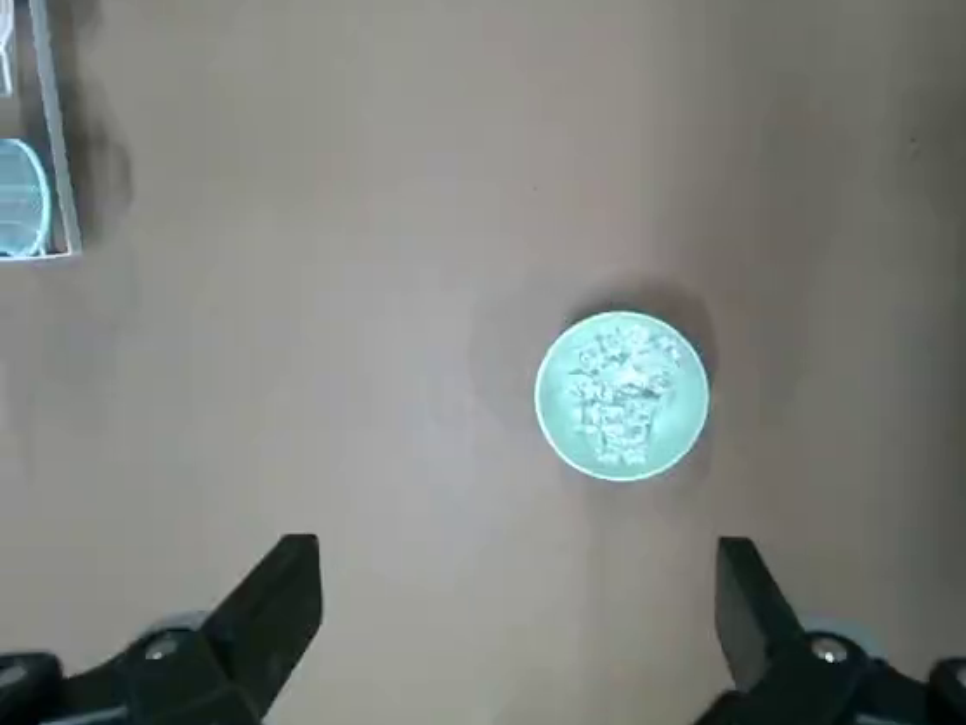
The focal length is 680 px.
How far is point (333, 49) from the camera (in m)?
0.57
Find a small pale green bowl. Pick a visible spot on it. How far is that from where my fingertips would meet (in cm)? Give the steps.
Where the fingertips would meet: pixel (522, 547), depth ≈ 15.6 cm
Small pale green bowl: pixel (680, 422), depth ≈ 55.7 cm
Ahead = object depth - fingertip depth = 55.7 - 15.6 = 40.1 cm
Right of the fingertips ≈ 11.0 cm
Down from the fingertips ≈ 2.7 cm
Total distance = √(ahead² + right² + down²) = √(40.1² + 11.0² + 2.7²) = 41.7 cm
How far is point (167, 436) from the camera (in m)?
0.61
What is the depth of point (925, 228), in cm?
55.9
